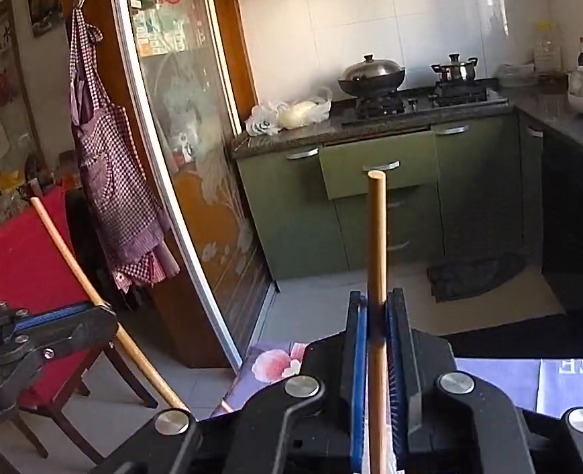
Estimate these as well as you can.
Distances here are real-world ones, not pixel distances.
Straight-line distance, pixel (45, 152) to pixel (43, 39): eighty-three centimetres.
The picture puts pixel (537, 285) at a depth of one hundred sixty-one centimetres.
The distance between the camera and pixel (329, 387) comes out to nine centimetres.
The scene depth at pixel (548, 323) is one hundred thirty-nine centimetres.
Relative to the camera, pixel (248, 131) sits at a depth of one hundred ninety-eight centimetres.
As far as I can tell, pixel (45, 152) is two hundred seventy centimetres from the camera.
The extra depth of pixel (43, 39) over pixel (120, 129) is one hundred four centimetres.
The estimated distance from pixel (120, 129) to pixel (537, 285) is one hundred seventy-nine centimetres.
